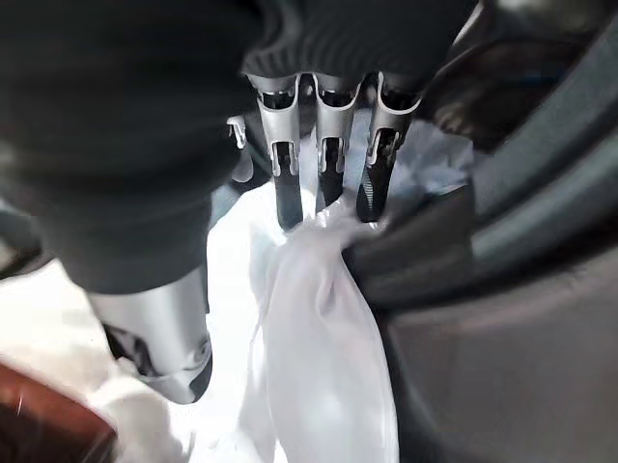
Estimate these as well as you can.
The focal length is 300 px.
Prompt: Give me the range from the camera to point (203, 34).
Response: ~4.7 cm

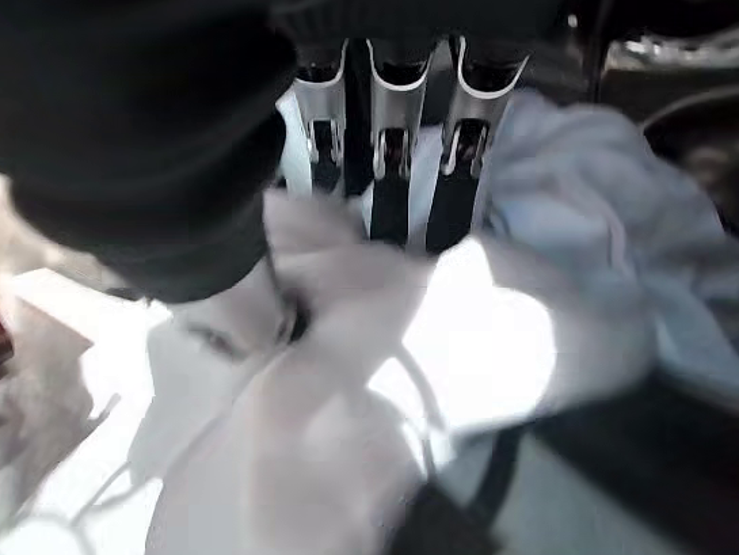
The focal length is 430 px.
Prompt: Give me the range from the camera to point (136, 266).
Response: ~7.8 cm

